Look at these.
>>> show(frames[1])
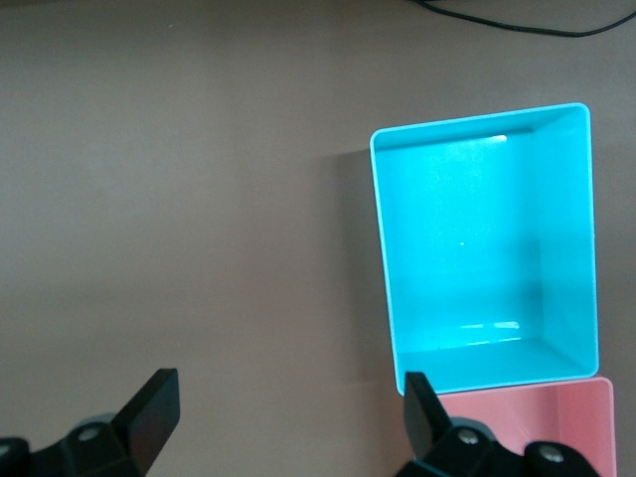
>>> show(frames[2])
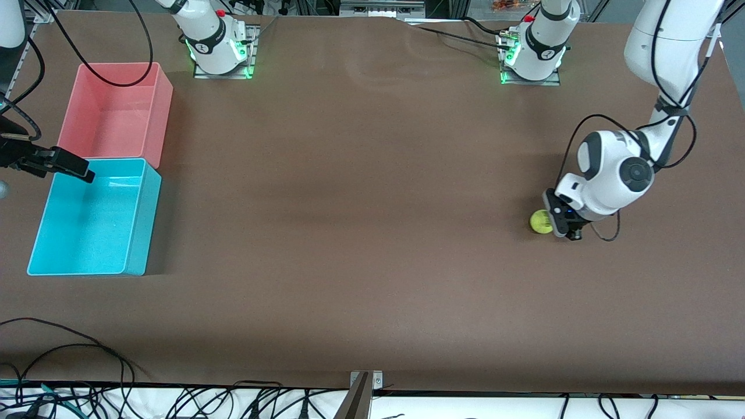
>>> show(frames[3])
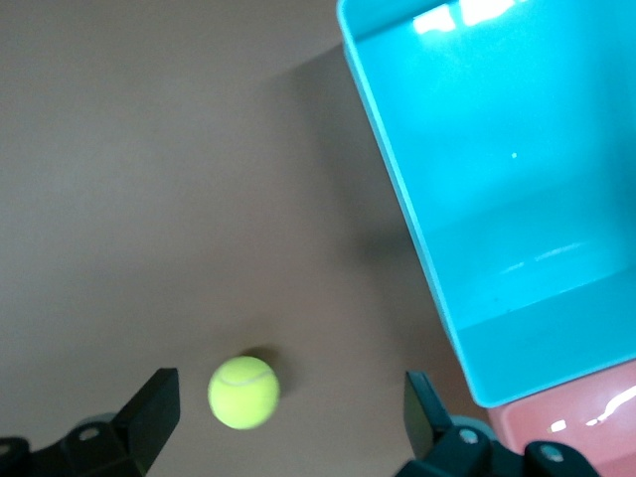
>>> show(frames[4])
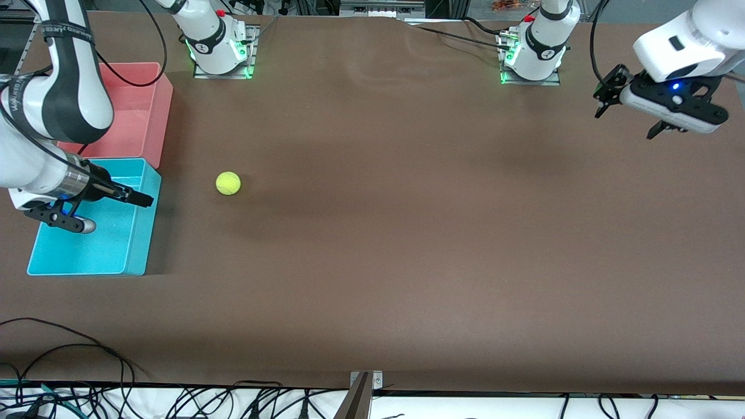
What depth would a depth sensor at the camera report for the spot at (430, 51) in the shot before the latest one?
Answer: Roughly 32.9 centimetres from the viewpoint.
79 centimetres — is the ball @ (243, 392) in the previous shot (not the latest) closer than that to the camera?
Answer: Yes.
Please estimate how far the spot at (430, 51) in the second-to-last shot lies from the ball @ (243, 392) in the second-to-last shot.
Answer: Around 34.6 centimetres, point to point.
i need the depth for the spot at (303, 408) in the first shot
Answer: 57.8 centimetres, roughly.
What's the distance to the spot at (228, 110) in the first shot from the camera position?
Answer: 52.3 centimetres from the camera.
